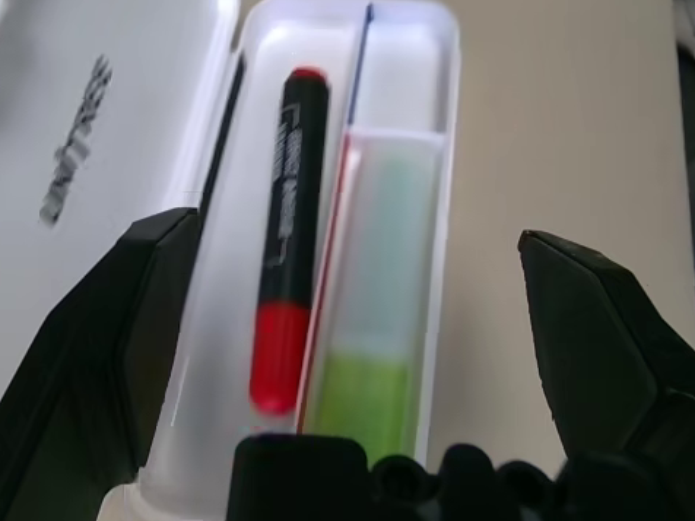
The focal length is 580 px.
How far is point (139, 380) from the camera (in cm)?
8.7
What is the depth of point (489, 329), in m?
0.18
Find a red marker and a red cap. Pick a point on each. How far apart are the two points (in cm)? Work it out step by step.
Red marker: at (285, 289), depth ≈ 19.0 cm
Red cap: at (282, 321), depth ≈ 18.7 cm
Offset in the image plane ≈ 1.0 cm
Depth offset = 19.0 - 18.7 = 0.3 cm
Total distance = √(offset in the image plane² + depth offset²) = √(1.0² + 0.3²) = 1.0 cm
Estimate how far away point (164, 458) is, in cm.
17.7
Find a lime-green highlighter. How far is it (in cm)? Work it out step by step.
Location: (373, 326)
Opposite edges: (330, 292), (427, 305)
Apparent span = √((427 - 330)² + (305 - 292)²) = 98 px
Physical span ≈ 3.2 cm
Distance from the camera = focal length × physical span / apparent span = 580 × 3.2 / 98 = 18.9 cm
